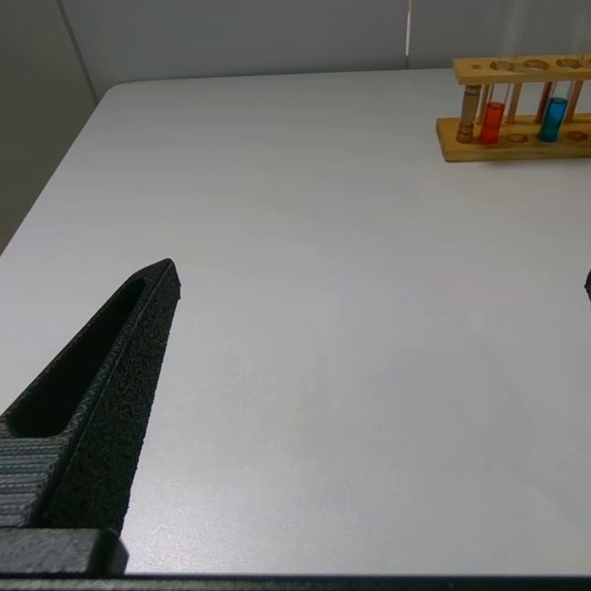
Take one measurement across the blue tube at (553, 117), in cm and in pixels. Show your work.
Actual size ≈ 4.2 cm
Opposite edges: (546, 141), (559, 97)
Size in the image = √((559 - 546)² + (141 - 97)²) = 46 px
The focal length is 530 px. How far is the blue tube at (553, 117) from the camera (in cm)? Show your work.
Distance from the camera = focal length × actual size / size in the image = 530 × 4.2 / 46 = 48.4 cm
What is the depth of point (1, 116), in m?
0.72
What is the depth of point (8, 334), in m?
0.38
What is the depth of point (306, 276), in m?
0.41
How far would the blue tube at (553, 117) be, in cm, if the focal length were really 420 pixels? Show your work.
Distance from the camera = focal length × actual size / size in the image = 420 × 4.2 / 46 = 38.3 cm
